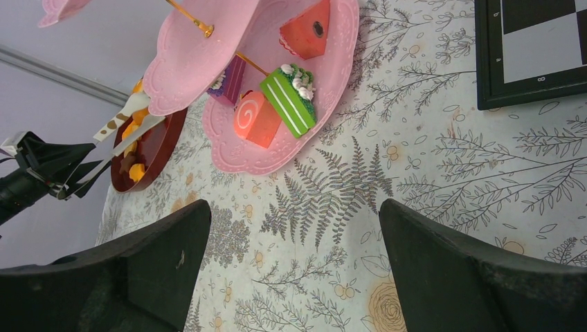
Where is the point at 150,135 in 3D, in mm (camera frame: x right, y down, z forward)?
(-310, -71, 633)

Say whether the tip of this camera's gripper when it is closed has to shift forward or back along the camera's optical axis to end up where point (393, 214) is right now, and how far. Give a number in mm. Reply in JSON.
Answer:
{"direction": "back", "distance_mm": 20}

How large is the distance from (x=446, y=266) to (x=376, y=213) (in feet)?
0.54

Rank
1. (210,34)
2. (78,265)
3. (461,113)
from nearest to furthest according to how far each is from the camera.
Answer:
(78,265) < (461,113) < (210,34)

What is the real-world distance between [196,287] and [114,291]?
0.34 metres

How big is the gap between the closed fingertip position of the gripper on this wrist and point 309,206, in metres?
0.15

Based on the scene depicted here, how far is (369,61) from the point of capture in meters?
0.29

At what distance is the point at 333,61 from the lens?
320 millimetres

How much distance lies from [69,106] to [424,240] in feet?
3.00

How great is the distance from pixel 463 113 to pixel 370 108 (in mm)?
81

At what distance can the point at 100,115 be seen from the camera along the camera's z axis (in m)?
0.80

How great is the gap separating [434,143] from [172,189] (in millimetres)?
419

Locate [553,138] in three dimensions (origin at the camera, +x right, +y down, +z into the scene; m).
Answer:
(0.157, -0.019, 0.181)

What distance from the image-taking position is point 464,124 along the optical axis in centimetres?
21.8

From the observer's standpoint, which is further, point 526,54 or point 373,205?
point 373,205

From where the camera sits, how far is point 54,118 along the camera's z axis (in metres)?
0.72

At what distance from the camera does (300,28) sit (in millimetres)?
319

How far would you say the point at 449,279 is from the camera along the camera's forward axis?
83 mm

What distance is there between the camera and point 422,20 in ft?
0.87

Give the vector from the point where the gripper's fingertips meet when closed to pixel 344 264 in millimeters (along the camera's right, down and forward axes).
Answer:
(41, 62, 103)

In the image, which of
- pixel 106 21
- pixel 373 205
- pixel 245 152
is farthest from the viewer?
pixel 106 21

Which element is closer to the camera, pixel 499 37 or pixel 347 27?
pixel 499 37

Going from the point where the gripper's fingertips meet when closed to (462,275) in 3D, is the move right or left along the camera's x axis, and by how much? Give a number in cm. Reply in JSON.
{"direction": "right", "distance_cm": 4.3}

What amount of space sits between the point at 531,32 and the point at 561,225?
0.391 ft

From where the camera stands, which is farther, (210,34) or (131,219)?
(131,219)

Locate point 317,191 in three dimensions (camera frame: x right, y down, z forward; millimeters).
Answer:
(21, 22, 293)

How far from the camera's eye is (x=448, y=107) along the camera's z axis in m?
0.23
